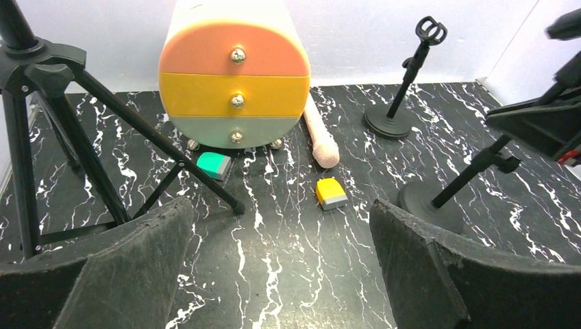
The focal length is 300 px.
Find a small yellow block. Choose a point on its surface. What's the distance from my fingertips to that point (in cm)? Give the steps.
Where the fingertips would meet: at (280, 202), depth ≈ 14.9 cm
Small yellow block: at (329, 191), depth ≈ 51.0 cm
Forward = object depth - fingertip depth = 51.0 - 14.9 = 36.1 cm
Right of the fingertips ≈ 7.9 cm
Down from the fingertips ≈ 2.4 cm
Straight-line distance = √(forward² + right² + down²) = √(36.1² + 7.9² + 2.4²) = 37.0 cm
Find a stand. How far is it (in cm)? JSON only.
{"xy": [41, 64], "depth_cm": 21.1}
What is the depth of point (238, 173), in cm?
53.8
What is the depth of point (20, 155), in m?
0.236
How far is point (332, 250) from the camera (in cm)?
46.4
